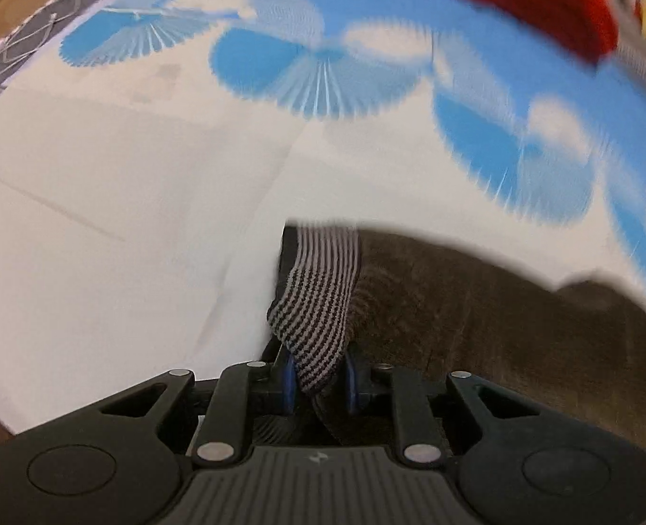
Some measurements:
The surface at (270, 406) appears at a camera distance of 10 centimeters.
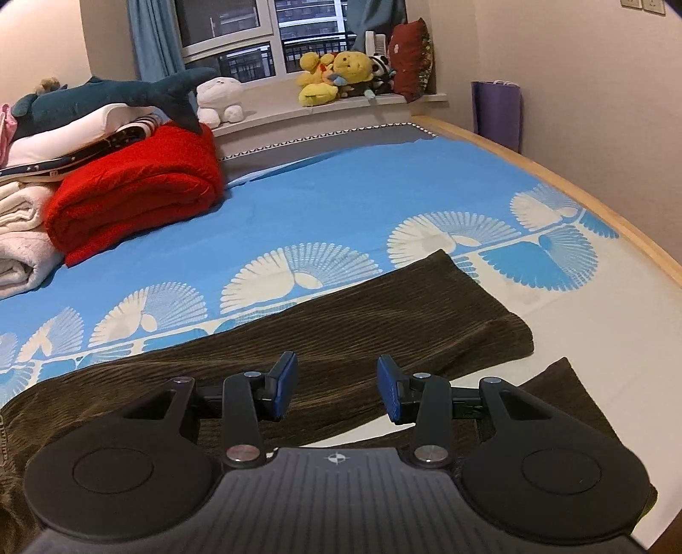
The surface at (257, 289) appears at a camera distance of 54 centimeters.
